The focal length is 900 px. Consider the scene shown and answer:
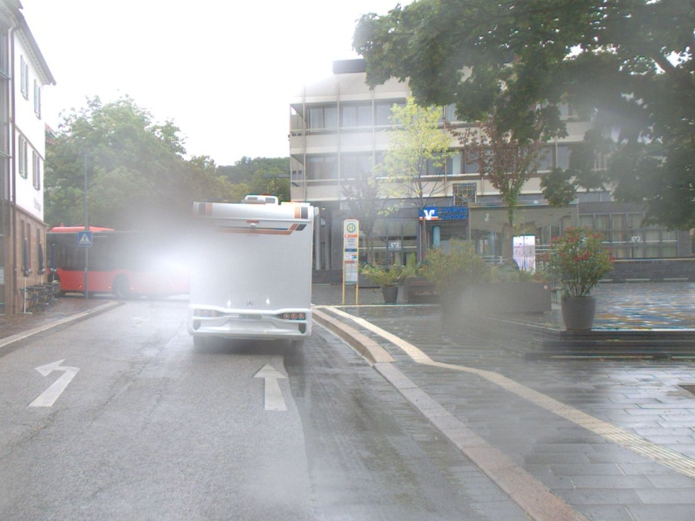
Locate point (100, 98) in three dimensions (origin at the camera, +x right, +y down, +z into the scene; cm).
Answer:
(-1718, -1071, 6201)

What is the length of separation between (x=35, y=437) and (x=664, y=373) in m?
8.71

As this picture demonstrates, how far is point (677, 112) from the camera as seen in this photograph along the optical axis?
33.7ft

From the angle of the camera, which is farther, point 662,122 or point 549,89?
point 549,89

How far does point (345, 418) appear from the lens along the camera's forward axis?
9.71 m

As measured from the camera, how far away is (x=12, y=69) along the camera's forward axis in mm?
27056

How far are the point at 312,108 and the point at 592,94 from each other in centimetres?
5591

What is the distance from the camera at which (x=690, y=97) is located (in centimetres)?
1037

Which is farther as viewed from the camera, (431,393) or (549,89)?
(549,89)

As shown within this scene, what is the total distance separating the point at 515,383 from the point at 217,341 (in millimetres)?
5902

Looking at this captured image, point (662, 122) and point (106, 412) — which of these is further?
point (662, 122)

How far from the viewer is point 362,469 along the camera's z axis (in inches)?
277

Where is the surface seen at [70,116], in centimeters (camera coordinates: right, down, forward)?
(-1921, -958, 6181)

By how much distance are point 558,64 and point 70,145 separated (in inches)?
1999

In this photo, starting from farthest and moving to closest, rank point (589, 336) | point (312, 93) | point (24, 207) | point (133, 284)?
1. point (312, 93)
2. point (133, 284)
3. point (24, 207)
4. point (589, 336)

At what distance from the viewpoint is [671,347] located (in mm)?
15333

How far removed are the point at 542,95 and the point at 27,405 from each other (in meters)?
7.47

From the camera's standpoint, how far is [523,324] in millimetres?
18496

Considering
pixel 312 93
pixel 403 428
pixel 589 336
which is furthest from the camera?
pixel 312 93

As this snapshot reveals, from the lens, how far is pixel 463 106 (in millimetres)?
13679

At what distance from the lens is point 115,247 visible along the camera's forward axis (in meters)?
37.3

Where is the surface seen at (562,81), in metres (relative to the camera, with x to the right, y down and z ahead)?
(2.79, -2.22, 12.06)

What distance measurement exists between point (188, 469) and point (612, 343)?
10021 mm
